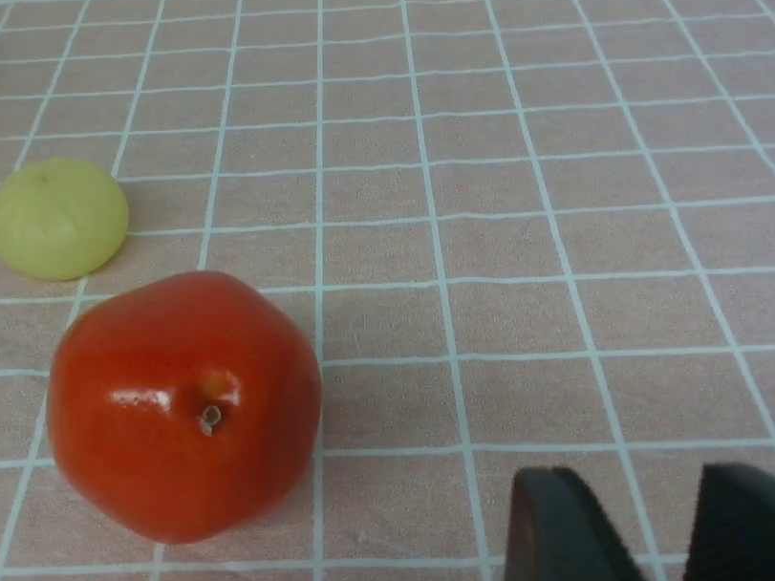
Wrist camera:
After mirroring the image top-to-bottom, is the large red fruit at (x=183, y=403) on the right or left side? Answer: left
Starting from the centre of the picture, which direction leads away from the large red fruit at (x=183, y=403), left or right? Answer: right
